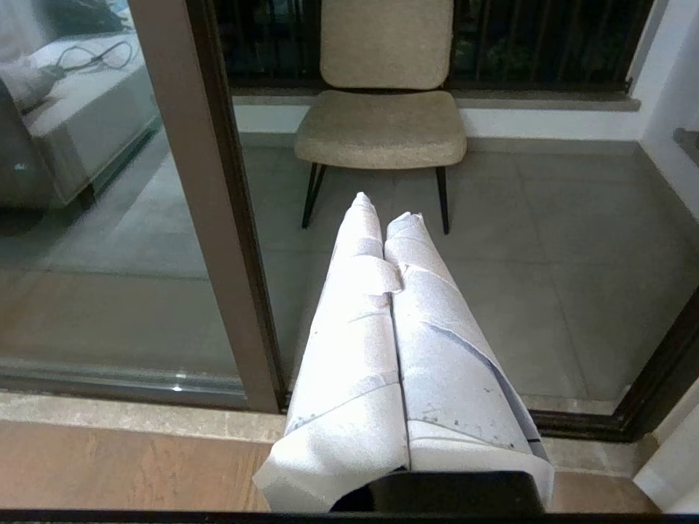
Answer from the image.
1. please estimate depth for the chair @ (384, 95)
197 centimeters
2. Report the point-to-point distance between the surface at (74, 500) and the chair @ (384, 95).
174 centimeters
3. I need to know which of the surface at (74, 500) and the surface at (641, 196) is farther from the camera.
The surface at (641, 196)
4. What's the as-the-crow-flies distance from the surface at (349, 129) to the surface at (333, 65)?
41 centimeters
5. Compute the norm of the vector from the surface at (212, 400) to the surface at (641, 196).
187 centimeters
6. I want to know how far the surface at (159, 51) is from the surface at (106, 118).
17 centimeters
